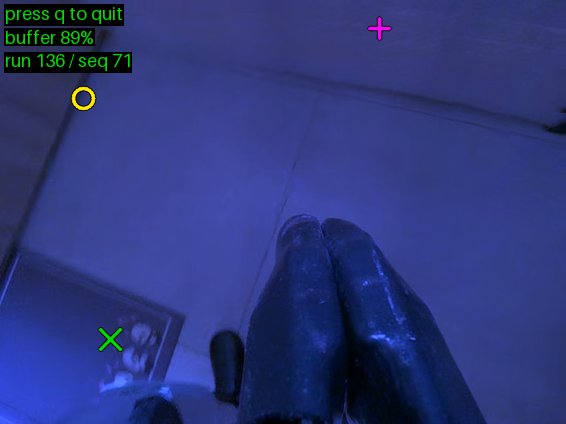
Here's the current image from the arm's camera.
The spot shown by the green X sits 702 mm from the camera.
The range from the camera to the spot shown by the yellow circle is 846 mm.
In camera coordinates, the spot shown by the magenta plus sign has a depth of 513 mm.
